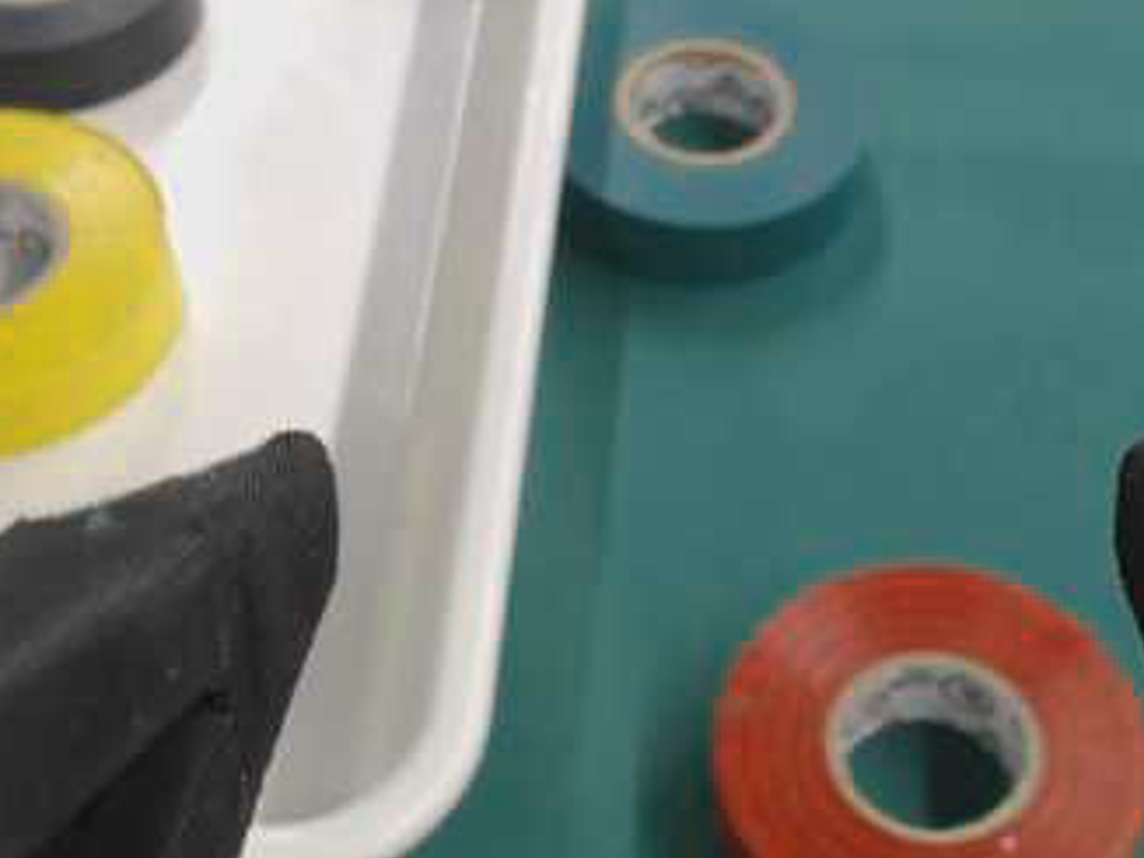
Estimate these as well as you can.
| distance camera to the blue tape roll near (676,208) | 44.9 cm |
| the blue tape roll near (676,208) width estimate | 5.8 cm |
